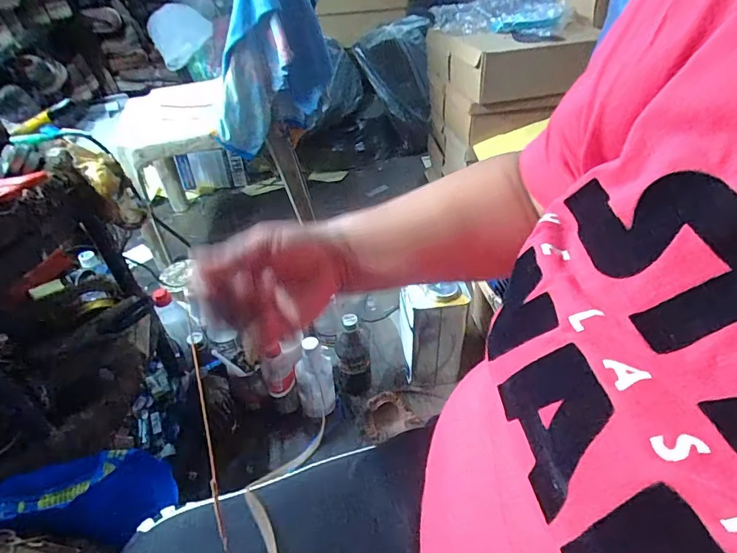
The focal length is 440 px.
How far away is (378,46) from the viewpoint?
158.9 centimetres

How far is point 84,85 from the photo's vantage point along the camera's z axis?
1494 mm

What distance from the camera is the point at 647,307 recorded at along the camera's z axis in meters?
0.157

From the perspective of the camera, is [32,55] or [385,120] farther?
[385,120]

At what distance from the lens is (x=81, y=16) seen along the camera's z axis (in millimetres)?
1487

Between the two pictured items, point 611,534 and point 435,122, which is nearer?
point 611,534

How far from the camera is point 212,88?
1220 millimetres

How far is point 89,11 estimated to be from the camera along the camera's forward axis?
149.5cm

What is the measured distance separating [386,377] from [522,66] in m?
0.714

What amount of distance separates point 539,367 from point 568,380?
0.050ft

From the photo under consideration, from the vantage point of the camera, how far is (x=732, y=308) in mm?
140

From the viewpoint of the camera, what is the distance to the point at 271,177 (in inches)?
61.28

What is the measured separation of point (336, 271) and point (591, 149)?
7.65 inches

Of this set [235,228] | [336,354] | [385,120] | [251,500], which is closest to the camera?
[251,500]

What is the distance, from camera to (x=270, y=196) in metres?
1.517

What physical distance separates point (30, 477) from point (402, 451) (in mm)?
451

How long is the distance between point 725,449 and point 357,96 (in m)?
1.611

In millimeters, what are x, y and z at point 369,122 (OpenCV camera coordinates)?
(4, -560, 1609)

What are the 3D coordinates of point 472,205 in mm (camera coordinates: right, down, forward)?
(86, -59, 364)

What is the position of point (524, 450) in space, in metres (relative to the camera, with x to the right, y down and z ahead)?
(0.062, 0.070, 0.177)

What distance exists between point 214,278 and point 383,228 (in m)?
0.146

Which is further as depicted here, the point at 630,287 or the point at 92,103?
the point at 92,103

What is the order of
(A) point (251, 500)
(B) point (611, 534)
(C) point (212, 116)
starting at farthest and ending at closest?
(C) point (212, 116) > (A) point (251, 500) > (B) point (611, 534)
